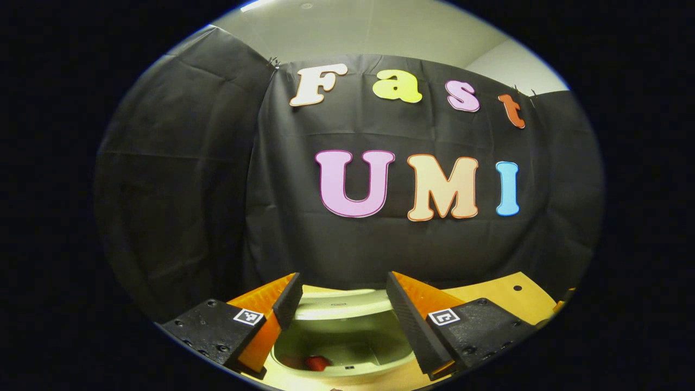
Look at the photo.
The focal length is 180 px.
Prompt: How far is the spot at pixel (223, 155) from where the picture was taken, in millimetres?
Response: 498 mm

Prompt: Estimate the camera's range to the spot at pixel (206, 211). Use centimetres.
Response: 43.6 cm

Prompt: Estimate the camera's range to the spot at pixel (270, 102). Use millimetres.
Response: 666 mm

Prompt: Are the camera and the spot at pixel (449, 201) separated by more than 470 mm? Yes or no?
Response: yes

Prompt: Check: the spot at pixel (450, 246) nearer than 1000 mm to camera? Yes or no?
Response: yes

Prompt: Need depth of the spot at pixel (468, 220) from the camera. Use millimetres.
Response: 598 mm

